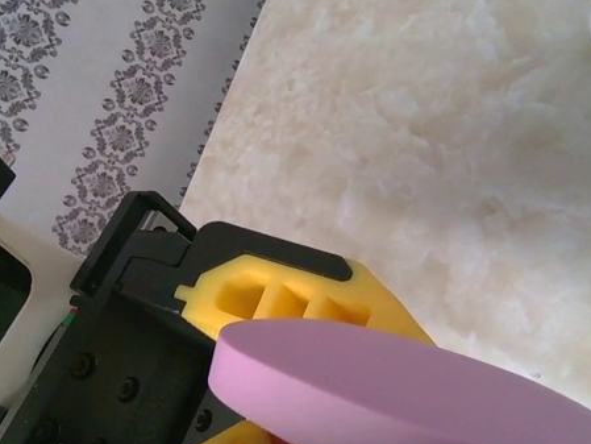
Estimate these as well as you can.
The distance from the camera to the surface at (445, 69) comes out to 40.6 centimetres.
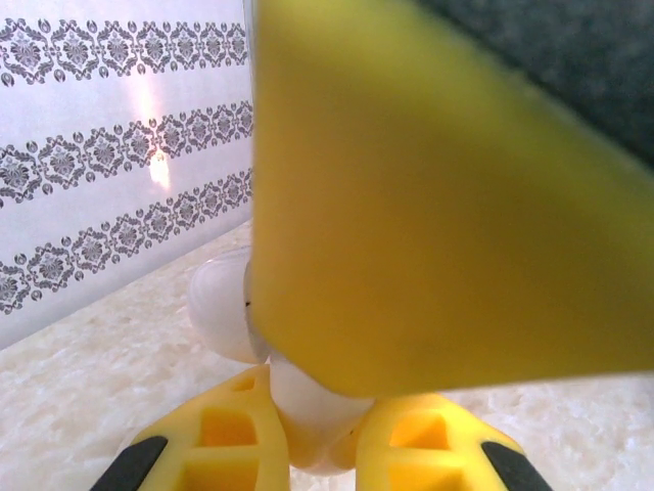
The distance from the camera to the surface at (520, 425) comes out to 38.0 centimetres.
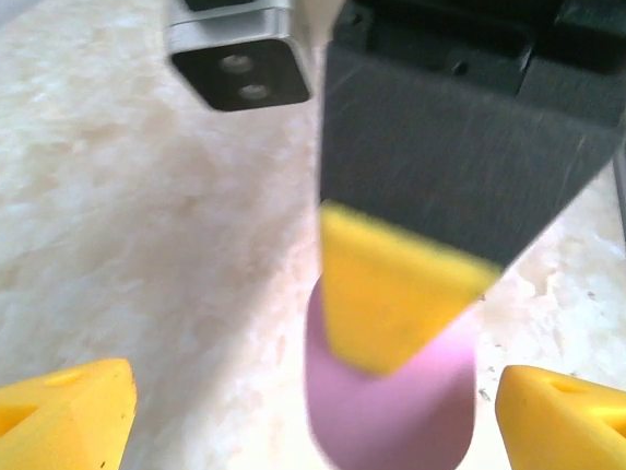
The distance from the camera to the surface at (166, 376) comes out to 27.6 centimetres.
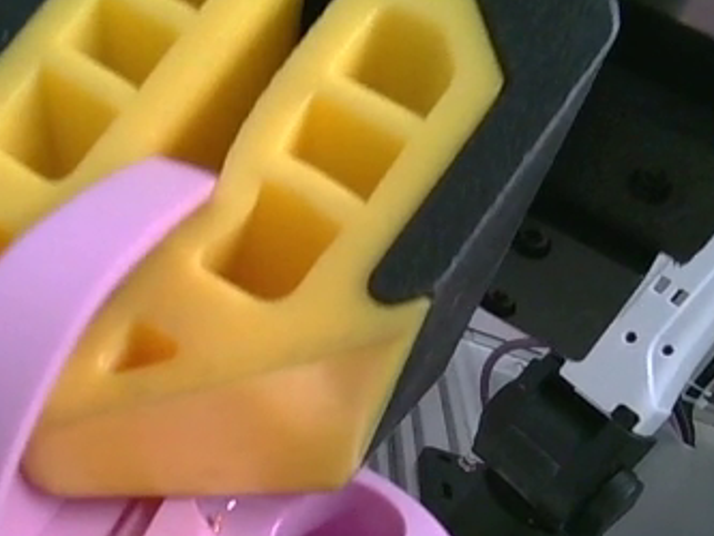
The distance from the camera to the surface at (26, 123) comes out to 8.6 centimetres.
